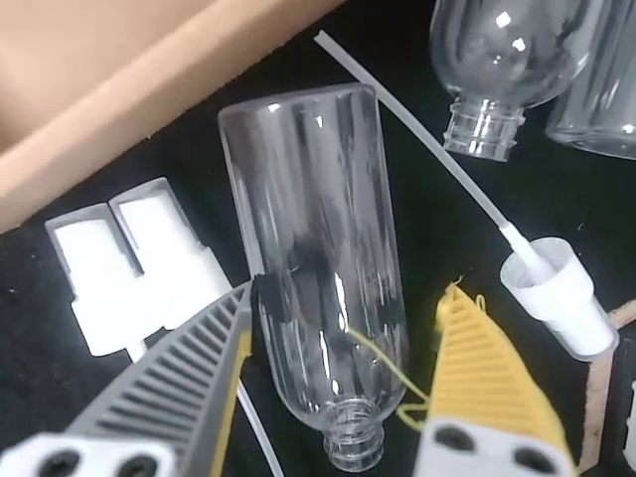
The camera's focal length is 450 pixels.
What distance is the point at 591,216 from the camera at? 15.9 cm
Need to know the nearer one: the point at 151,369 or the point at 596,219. the point at 151,369
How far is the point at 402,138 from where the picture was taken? 15.2 cm
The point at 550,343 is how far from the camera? 16.8 cm
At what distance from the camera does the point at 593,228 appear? 16.0 cm
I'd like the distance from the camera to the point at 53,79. 14.6 cm
